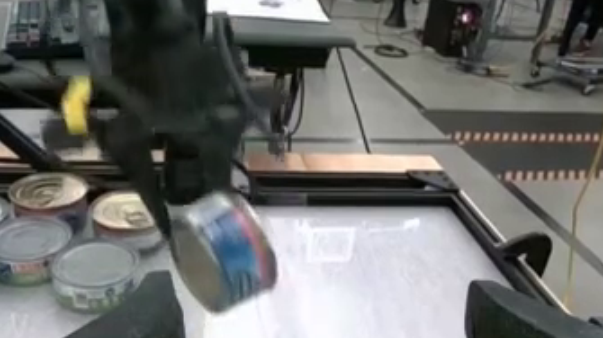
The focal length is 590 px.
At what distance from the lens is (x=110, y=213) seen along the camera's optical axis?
2.135 ft

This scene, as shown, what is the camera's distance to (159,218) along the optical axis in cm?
42.4

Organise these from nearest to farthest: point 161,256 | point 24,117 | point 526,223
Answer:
point 161,256 → point 24,117 → point 526,223

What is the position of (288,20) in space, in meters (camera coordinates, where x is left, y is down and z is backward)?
(0.027, -0.296, -1.188)

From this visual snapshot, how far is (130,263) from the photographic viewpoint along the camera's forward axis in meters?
0.581

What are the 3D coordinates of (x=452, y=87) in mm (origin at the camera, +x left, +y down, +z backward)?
(-1192, -643, -4729)

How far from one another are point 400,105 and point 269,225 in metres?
3.591

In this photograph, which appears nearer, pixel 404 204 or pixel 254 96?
pixel 254 96

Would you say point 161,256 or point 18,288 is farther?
point 161,256

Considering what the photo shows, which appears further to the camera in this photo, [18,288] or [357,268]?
[357,268]

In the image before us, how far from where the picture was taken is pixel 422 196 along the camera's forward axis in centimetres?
83.7

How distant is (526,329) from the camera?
8.4 centimetres

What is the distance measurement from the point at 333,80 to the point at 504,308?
4611 mm

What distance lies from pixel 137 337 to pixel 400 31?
6410mm

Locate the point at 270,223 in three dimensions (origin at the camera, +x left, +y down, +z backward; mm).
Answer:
(40, 71, -749)

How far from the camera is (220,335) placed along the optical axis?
552 millimetres

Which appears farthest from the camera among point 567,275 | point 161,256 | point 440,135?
point 440,135

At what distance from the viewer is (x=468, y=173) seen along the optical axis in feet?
10.636

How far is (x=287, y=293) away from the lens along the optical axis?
2.043 ft

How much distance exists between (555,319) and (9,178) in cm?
77.8

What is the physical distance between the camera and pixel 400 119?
3.942 m

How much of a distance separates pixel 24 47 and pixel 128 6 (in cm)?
83.3

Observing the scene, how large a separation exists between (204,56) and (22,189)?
416 millimetres
